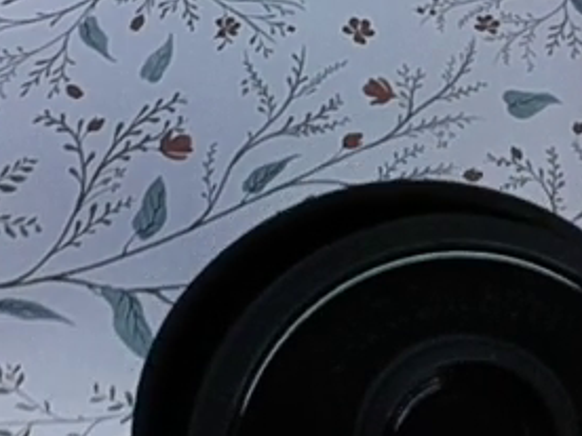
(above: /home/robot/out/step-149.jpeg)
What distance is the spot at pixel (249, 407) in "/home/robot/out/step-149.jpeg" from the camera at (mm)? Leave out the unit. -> 86
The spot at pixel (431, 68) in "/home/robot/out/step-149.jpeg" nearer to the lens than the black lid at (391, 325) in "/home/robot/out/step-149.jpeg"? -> no
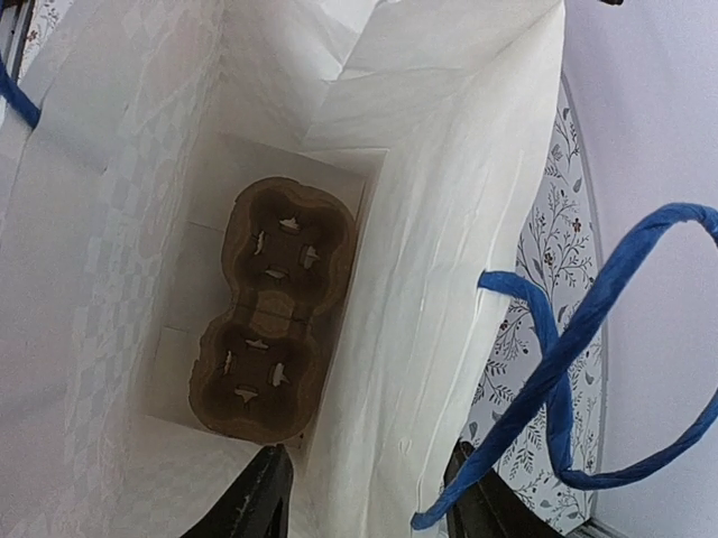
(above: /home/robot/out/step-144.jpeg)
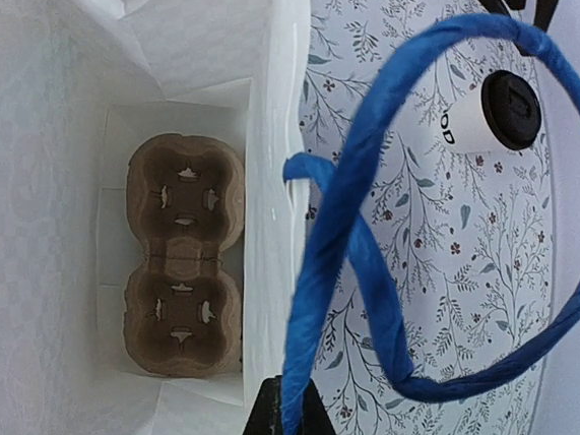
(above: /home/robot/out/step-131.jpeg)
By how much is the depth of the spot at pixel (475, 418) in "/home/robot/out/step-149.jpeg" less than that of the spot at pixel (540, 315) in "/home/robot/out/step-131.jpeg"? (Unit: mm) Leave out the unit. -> 361
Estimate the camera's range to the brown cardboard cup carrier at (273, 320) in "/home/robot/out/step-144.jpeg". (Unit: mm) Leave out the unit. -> 298
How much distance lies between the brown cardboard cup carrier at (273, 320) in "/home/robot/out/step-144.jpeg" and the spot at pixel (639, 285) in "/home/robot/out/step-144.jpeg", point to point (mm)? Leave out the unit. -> 475
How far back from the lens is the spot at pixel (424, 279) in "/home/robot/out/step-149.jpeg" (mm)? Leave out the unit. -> 92
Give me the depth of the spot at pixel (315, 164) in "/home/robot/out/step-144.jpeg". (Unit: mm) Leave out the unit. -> 343
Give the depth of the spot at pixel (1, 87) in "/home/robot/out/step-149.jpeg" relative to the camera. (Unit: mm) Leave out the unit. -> 352
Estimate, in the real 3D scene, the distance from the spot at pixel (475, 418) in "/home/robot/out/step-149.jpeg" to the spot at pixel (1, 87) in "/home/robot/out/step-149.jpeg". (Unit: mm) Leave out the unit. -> 329
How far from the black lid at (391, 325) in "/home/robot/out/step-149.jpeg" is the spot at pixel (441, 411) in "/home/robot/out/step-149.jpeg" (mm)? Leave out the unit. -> 13
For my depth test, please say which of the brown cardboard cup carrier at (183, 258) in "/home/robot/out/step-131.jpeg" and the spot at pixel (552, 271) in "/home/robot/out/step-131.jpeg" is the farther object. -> spot at pixel (552, 271) in "/home/robot/out/step-131.jpeg"
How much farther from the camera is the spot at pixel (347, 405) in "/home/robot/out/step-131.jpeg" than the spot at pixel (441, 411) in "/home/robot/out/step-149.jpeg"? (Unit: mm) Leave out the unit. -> 279
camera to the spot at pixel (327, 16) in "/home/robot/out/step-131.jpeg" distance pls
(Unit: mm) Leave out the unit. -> 377
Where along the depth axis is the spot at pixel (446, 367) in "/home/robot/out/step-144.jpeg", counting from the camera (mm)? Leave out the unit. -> 107
